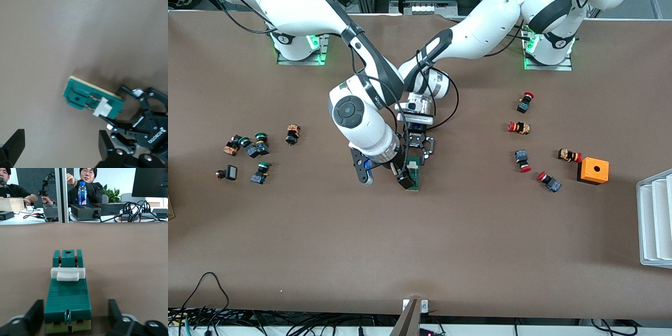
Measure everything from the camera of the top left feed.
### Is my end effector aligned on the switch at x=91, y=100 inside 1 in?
no

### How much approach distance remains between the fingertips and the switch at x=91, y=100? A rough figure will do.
I'd say 11 cm.

